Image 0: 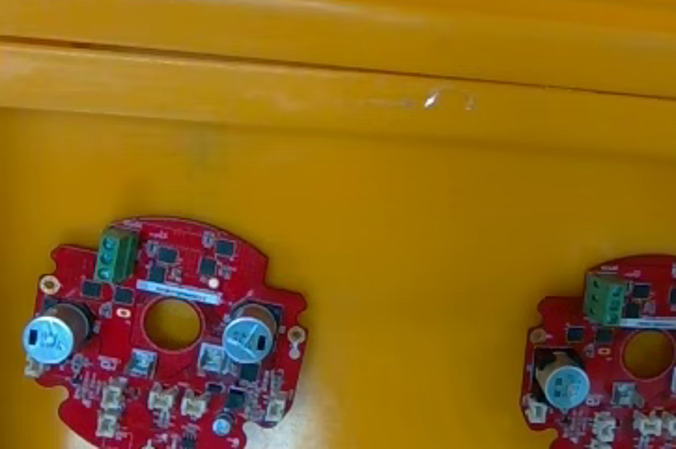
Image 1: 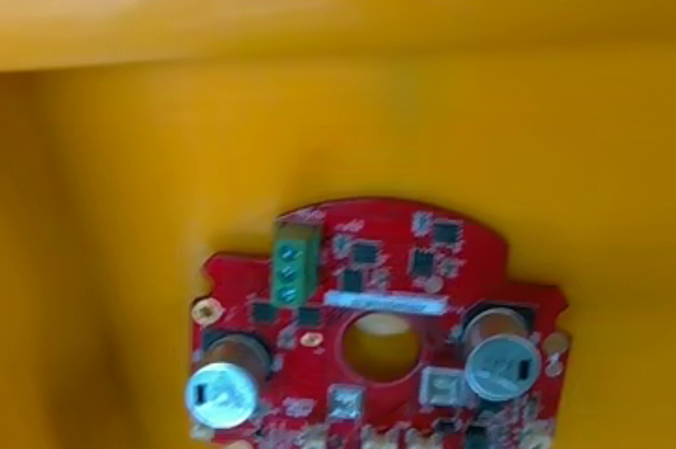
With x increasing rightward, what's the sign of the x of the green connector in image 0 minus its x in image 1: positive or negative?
Negative
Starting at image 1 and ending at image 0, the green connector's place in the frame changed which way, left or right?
Left
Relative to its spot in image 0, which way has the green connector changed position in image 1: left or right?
Right
